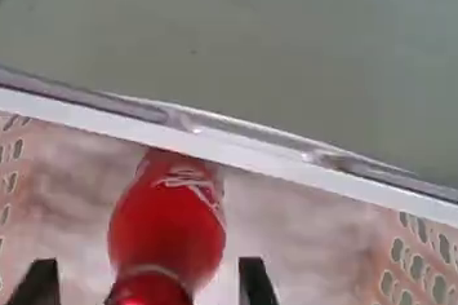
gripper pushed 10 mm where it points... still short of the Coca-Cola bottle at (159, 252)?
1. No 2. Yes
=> 2
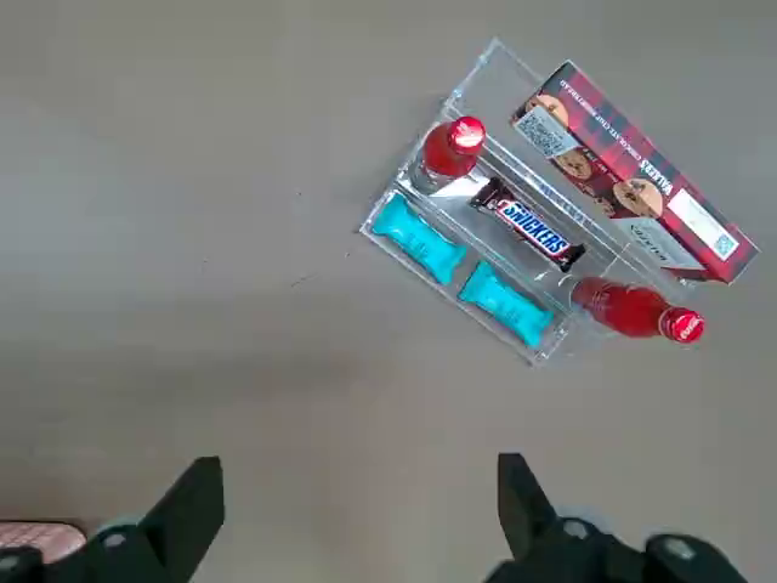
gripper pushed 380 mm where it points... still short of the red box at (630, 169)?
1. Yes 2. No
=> 2
